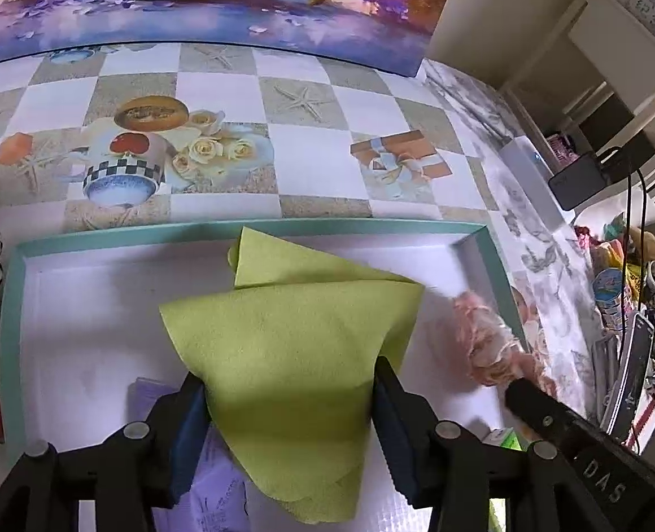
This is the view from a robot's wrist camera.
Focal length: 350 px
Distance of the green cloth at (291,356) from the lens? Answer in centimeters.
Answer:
10.0 centimeters
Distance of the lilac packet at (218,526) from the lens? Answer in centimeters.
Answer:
10.7 centimeters
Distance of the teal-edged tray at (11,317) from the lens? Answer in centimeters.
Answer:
10.5 centimeters
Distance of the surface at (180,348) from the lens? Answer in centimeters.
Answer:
9.4 centimeters
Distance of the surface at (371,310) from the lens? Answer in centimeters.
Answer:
11.2 centimeters
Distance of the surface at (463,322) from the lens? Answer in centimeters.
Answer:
19.1 centimeters
